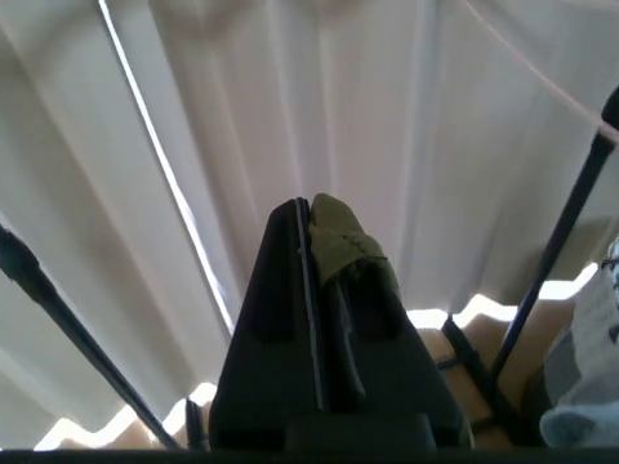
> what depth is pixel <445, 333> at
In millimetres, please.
1217 millimetres
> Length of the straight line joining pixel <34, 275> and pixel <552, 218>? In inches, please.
39.6 inches
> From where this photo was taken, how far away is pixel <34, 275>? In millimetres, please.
439 millimetres
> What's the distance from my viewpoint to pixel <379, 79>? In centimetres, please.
62.3 centimetres
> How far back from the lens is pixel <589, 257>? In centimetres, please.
113.9 centimetres
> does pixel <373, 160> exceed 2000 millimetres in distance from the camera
no
